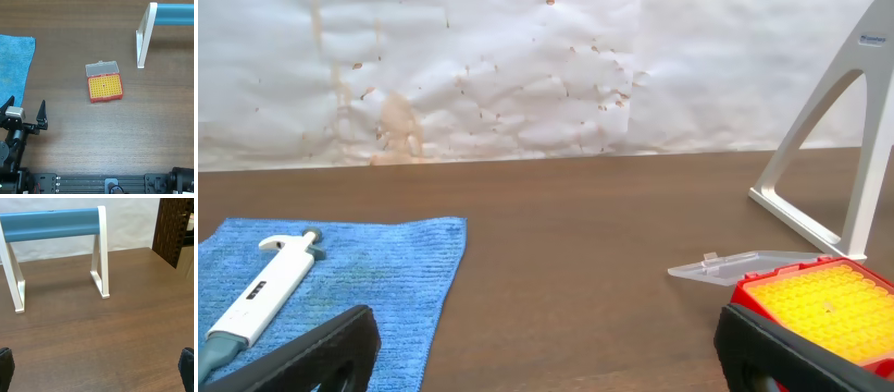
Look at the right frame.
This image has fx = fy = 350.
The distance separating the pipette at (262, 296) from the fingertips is 11.9 inches.
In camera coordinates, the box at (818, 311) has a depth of 10.0 inches.
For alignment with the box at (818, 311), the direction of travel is right.
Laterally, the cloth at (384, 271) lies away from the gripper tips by 6.6 inches left.
